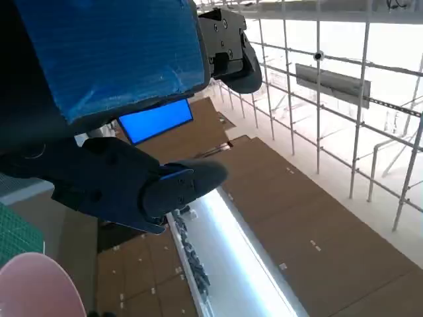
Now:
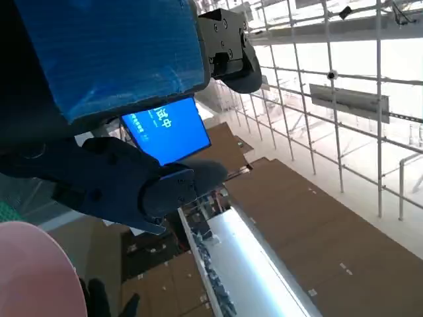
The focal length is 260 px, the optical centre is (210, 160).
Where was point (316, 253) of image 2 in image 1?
[289, 230]
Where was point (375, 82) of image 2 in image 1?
[360, 66]
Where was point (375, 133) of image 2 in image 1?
[354, 118]
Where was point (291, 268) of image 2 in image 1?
[265, 243]
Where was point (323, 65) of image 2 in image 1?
[311, 44]
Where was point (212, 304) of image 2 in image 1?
[187, 276]
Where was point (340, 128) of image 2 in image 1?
[321, 110]
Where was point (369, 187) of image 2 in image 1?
[343, 170]
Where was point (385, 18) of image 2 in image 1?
[376, 0]
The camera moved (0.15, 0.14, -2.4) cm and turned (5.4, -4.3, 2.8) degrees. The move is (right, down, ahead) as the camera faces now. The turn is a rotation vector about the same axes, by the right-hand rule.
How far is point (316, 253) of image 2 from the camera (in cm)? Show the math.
In image 1: (289, 230)
Lens distortion: small
Without the rotation = (289, 230) rotated by (-5.4, 4.3, -2.8) degrees = (318, 255)
Disparity in x = 318 - 316 = 2 px, too small to triangulate
Depth by eye ≈ 217.2 cm
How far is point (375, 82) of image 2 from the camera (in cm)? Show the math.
In image 1: (360, 66)
Lens distortion: small
Without the rotation = (360, 66) rotated by (-5.4, 4.3, -2.8) degrees = (378, 82)
Disparity in x = 378 - 375 = 3 px, too small to triangulate
Depth by eye ≈ 247.9 cm
